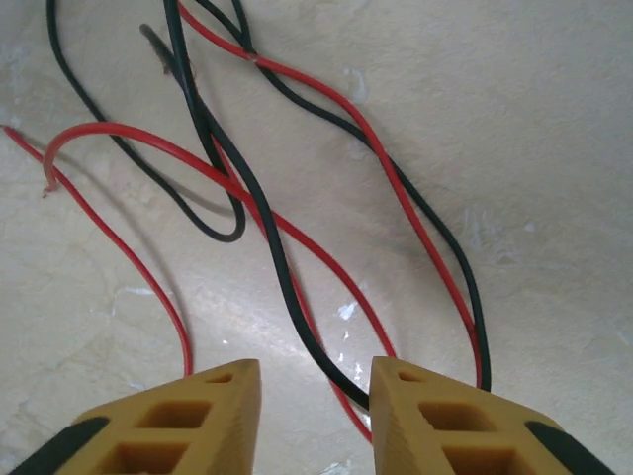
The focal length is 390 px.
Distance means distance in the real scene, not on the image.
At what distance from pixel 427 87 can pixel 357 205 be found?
5.1 cm

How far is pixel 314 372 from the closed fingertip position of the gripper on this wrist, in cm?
7.4

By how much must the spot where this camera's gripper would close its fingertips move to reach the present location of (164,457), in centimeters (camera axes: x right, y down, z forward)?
(-2.4, 0.1, -3.3)

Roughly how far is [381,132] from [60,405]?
0.678 feet

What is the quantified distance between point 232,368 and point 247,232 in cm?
8.8

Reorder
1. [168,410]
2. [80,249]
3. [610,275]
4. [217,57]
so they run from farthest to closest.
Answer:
[80,249], [217,57], [610,275], [168,410]

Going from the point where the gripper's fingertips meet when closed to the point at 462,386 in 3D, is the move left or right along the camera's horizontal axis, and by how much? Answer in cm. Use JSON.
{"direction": "right", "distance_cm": 2.8}

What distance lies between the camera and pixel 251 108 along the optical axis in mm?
161

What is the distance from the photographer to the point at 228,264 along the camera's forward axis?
169 millimetres

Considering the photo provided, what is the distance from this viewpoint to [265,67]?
15.7 centimetres

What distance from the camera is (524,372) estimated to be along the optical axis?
14.4 centimetres

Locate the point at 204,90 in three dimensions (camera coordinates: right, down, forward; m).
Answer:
(-0.047, -0.062, 0.166)

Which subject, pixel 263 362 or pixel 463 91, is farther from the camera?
pixel 263 362

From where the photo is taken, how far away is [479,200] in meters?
0.143

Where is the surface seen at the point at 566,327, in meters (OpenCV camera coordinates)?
(0.091, 0.033, 0.139)

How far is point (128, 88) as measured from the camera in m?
0.174

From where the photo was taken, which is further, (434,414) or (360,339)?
(360,339)

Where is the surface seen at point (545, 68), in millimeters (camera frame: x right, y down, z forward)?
(81, -58, 134)

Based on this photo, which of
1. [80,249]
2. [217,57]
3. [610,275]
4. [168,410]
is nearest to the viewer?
[168,410]

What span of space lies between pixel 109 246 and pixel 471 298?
0.529 ft

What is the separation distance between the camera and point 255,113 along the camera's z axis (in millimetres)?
161

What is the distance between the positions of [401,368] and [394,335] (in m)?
0.072

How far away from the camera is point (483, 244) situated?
14.4cm

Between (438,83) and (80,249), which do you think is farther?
(80,249)

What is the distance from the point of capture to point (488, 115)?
14.0 centimetres

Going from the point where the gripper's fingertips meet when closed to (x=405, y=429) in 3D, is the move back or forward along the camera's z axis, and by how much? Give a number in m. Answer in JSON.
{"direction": "back", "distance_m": 0.032}

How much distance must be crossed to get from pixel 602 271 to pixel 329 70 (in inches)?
4.86
